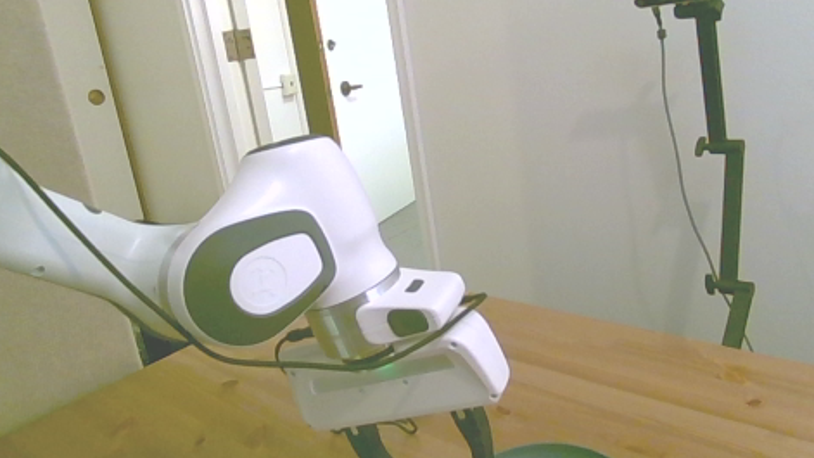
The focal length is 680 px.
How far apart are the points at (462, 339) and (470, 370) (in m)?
0.031
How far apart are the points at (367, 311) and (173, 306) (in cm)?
13.9
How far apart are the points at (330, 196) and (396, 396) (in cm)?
18.2
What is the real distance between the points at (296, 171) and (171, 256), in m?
0.105
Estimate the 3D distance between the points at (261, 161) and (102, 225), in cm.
13.3
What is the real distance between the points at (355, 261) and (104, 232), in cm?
19.0
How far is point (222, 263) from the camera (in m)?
0.450
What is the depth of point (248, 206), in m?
0.486
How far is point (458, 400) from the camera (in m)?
0.551
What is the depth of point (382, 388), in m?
0.573
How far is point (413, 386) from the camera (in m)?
0.562
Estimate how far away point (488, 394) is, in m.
0.539
